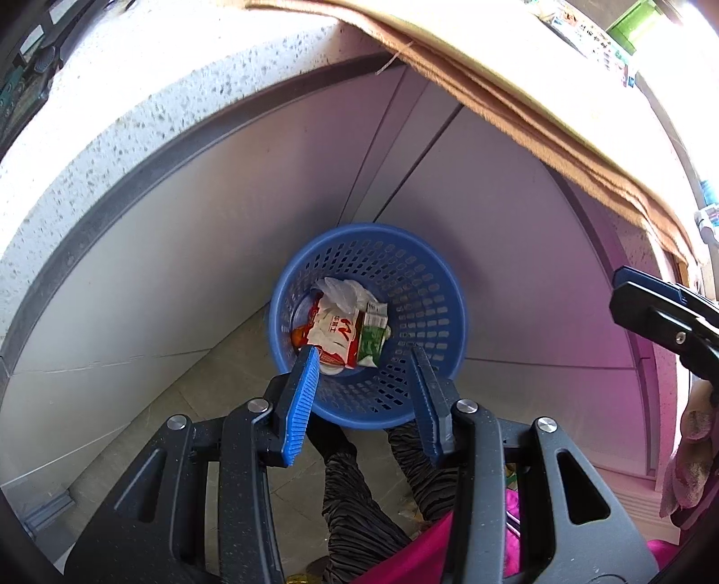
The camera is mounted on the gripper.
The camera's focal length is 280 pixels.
Between point (281, 419) and point (308, 478), which is nearer the lens? Tell me briefly. Should be point (281, 419).
How much is the distance from point (308, 478) to point (321, 474)? Report lengths in centimetres. Round it. Tell me briefly. About 5 cm, straight-line.
Identify the one closer to the camera: point (321, 474) or point (121, 280). Tell me briefly. Should be point (121, 280).
Could you tell me how far apart point (281, 419) and point (449, 103) really are? Report lengths in centimetres. Round it. Tell me briefly. approx 32 cm
Estimate the camera's range to point (449, 103). Report lengths in centimetres. Round it. Tell me briefly. Close to 25 cm.
